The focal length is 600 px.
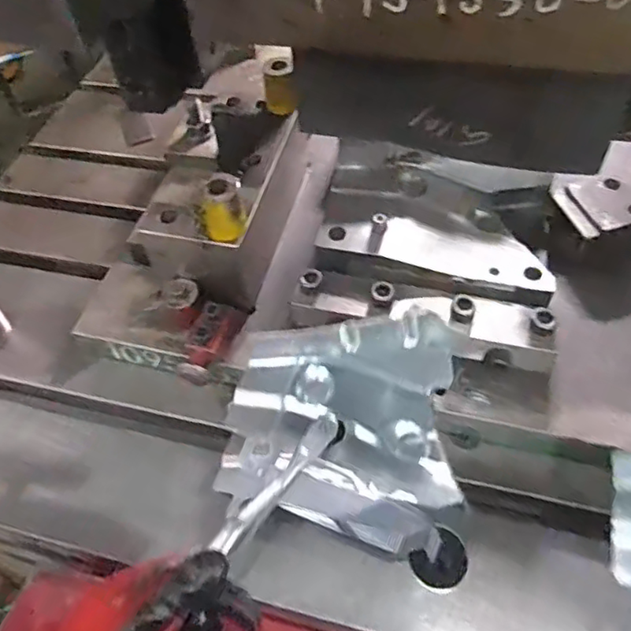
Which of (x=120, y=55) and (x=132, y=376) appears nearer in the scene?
(x=120, y=55)

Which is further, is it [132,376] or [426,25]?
[132,376]

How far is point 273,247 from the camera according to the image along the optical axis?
27.25 inches

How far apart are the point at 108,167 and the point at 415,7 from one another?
0.628m

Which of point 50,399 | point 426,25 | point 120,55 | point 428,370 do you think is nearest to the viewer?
point 426,25

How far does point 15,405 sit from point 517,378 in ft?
1.730

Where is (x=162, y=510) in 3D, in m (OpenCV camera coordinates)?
(-0.150, 0.185, 0.608)

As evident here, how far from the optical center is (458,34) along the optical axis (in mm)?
329

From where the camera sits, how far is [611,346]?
618 millimetres

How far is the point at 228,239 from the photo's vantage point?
22.75 inches

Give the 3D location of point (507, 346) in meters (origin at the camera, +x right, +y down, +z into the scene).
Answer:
(0.185, 0.026, 0.590)

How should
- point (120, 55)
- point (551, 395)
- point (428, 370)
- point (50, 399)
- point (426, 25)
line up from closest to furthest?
point (426, 25), point (120, 55), point (428, 370), point (551, 395), point (50, 399)

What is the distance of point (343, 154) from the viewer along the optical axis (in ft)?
2.173

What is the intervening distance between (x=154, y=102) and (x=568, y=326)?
47.1 cm

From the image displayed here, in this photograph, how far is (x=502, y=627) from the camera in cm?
53.6

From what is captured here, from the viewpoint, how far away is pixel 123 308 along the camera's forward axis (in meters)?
0.664

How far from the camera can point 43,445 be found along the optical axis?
64.2 cm

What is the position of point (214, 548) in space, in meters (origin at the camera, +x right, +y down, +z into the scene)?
(-0.071, 0.159, 0.441)

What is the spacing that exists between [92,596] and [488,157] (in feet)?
1.365

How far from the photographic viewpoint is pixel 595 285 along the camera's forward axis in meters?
0.640

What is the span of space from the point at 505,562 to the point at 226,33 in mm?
491

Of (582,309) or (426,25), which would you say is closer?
(426,25)

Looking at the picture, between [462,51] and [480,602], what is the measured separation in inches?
17.62
